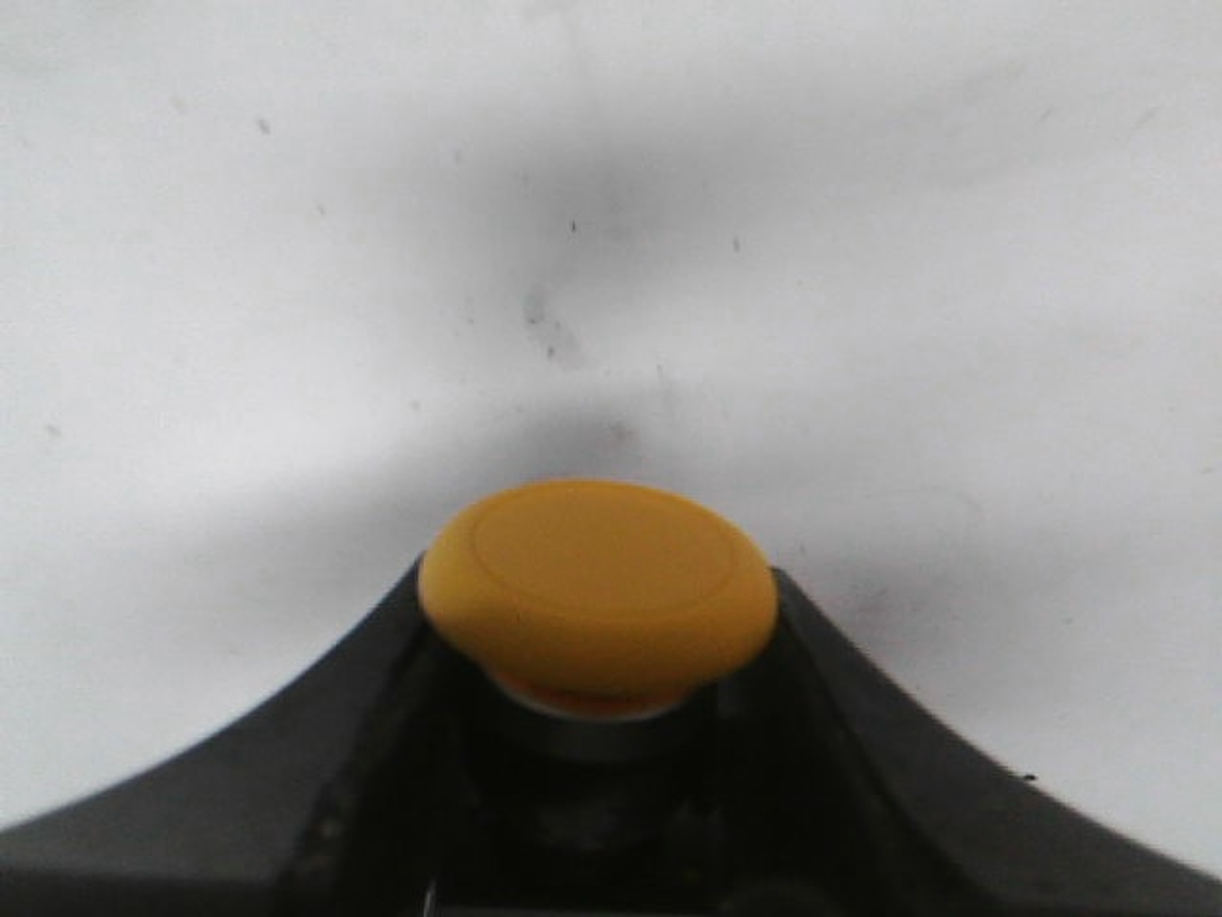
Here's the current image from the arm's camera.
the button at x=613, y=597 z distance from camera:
3.8in
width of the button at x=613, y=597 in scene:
1.5in
